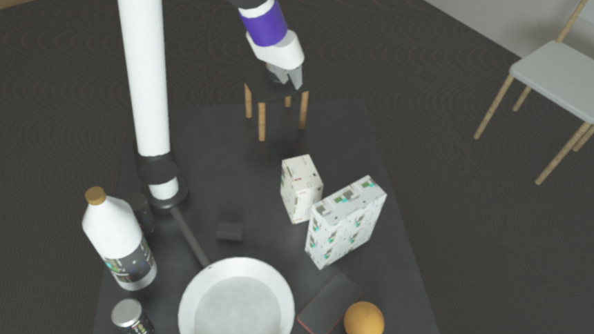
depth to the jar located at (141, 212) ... 95.1 cm
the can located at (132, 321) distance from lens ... 76.5 cm
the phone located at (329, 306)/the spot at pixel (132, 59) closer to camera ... the spot at pixel (132, 59)
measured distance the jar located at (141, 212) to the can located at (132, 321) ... 26.4 cm
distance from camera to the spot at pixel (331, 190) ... 114.2 cm
